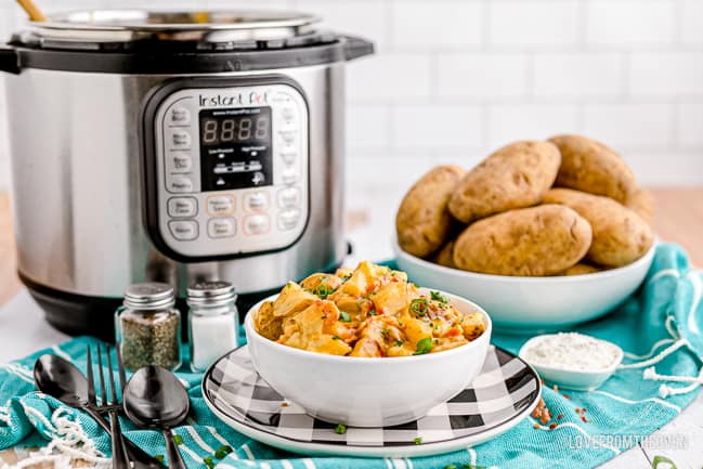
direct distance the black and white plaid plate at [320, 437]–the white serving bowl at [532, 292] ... 254mm.
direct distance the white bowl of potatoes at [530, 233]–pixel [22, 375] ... 391mm.
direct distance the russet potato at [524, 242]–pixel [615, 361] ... 116mm.
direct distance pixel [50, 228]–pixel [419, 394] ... 360mm.
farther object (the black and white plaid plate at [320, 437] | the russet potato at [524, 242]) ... The russet potato.
